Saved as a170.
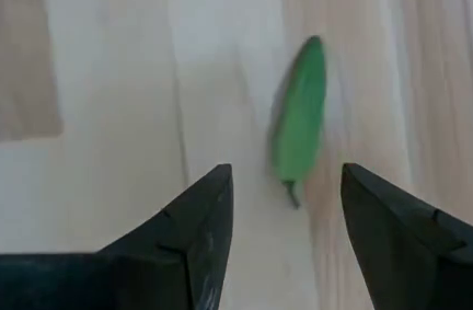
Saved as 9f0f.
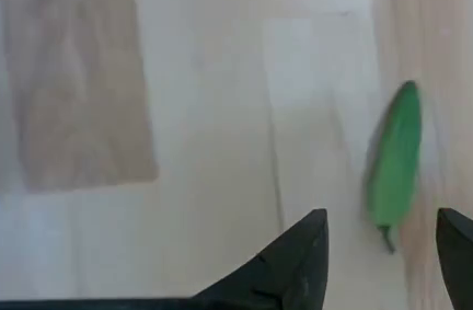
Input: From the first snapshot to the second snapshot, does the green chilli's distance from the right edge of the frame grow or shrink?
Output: shrink
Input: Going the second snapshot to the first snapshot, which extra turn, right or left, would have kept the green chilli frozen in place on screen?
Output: left
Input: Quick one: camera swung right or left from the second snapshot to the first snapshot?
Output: right
